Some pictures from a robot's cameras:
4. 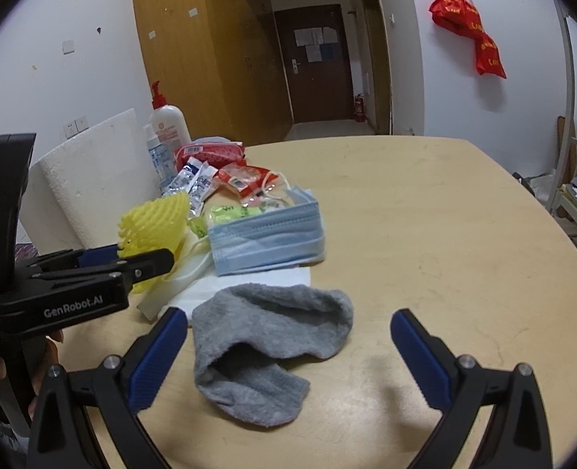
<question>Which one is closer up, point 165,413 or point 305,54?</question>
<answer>Point 165,413 is nearer the lens.</answer>
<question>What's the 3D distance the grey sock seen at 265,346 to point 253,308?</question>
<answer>Just about 3.9 cm.</answer>
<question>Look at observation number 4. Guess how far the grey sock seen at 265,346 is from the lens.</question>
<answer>Close to 11.3 cm.</answer>
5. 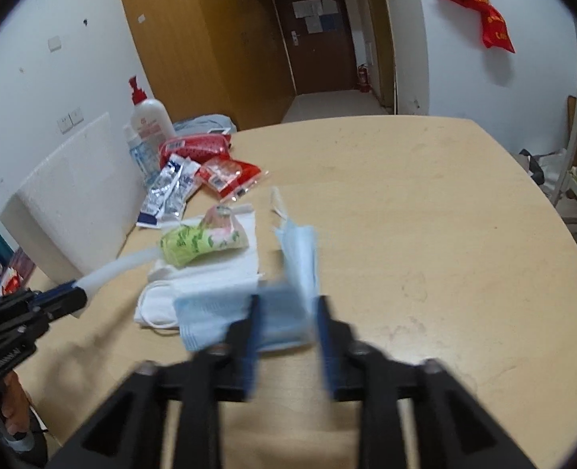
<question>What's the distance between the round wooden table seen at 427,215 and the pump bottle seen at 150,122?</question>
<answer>Looks like 43.5 cm.</answer>
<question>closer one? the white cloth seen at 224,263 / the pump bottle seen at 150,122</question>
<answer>That would be the white cloth.</answer>
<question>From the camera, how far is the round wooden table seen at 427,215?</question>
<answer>It's about 20.3 cm away.</answer>
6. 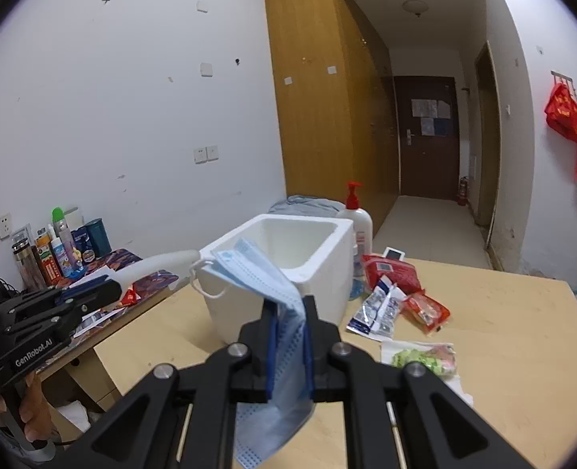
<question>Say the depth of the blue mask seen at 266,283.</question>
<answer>12.2 cm, roughly.</answer>
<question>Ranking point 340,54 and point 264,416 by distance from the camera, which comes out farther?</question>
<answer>Point 340,54 is further away.</answer>
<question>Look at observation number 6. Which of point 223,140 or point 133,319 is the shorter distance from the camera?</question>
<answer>point 133,319</answer>
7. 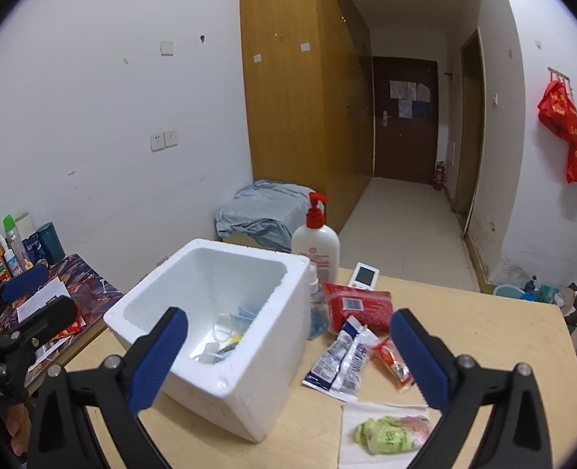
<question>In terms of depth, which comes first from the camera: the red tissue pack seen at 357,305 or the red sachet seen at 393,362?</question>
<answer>It's the red sachet.</answer>
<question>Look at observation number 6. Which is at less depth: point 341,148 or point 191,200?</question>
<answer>Point 191,200 is closest.</answer>
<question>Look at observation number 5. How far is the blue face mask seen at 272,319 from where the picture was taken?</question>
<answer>About 13.4 cm.</answer>
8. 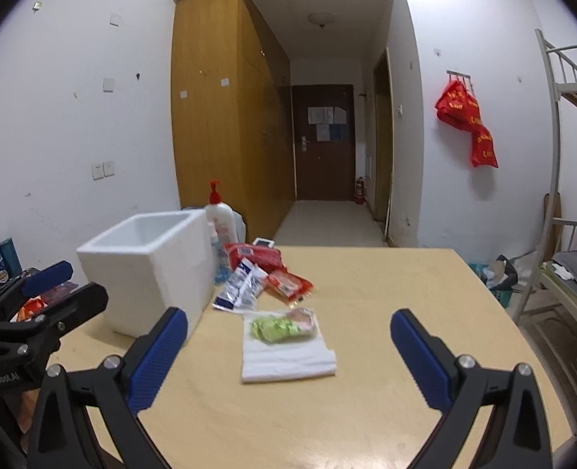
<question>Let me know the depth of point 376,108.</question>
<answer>Somewhere near 258.3 cm.</answer>
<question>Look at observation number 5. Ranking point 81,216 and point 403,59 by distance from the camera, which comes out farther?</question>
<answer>Point 403,59 is the more distant one.</answer>
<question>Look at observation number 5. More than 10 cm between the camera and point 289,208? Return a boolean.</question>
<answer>true</answer>
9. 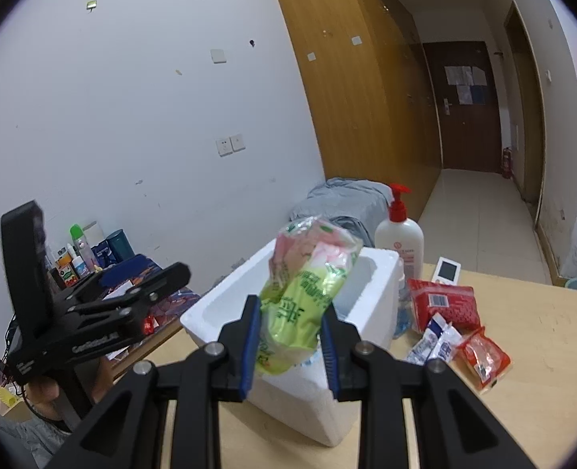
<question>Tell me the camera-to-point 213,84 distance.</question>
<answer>About 106.0 cm from the camera.</answer>
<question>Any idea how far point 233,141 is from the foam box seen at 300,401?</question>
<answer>~128.0 cm</answer>
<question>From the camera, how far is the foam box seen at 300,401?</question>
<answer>13.2 cm, roughly.</answer>
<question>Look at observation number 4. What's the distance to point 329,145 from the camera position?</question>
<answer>42.6 cm or so.</answer>
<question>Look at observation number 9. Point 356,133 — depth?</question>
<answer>That's 151.7 cm.</answer>
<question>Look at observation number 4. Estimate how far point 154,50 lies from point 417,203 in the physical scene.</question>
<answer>Around 196.0 cm, point to point.</answer>
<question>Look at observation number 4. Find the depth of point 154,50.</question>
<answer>Maybe 118.2 cm.</answer>
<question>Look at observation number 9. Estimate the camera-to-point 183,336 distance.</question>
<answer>Maybe 43.0 cm.</answer>
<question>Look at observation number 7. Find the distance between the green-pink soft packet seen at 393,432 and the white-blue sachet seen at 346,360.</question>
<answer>~12.5 cm</answer>
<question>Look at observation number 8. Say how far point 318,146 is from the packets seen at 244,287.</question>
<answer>About 392.5 cm.</answer>
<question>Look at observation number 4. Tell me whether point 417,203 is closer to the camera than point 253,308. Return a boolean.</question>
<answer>false</answer>
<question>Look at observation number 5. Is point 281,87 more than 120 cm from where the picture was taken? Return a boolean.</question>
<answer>true</answer>
